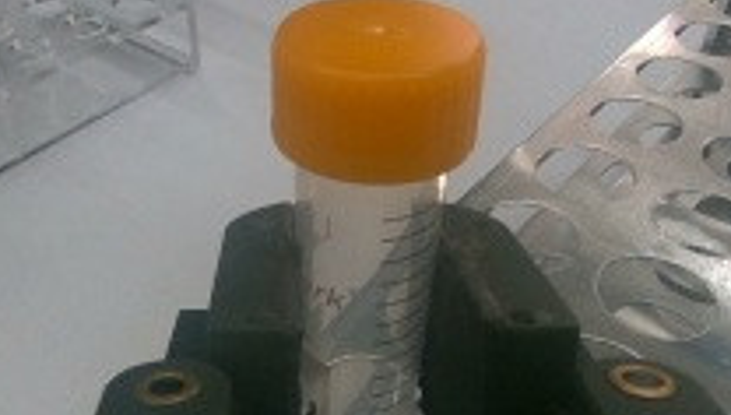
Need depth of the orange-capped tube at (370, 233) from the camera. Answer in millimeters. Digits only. 76
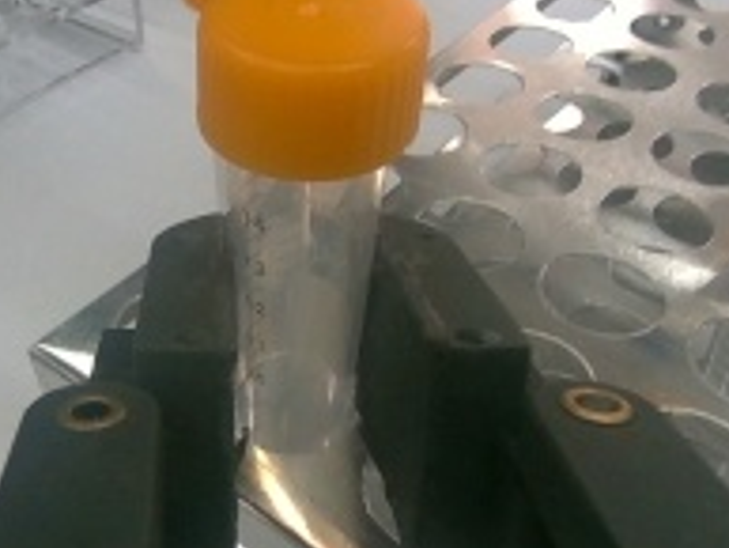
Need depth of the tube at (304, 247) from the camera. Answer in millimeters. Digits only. 76
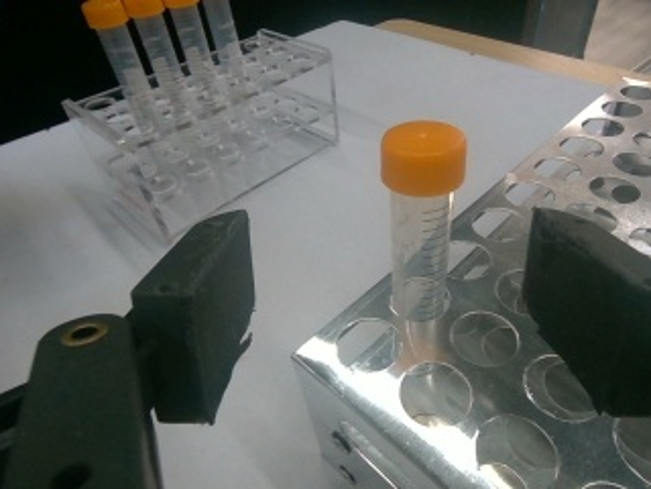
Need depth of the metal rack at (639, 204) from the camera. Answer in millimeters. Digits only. 158
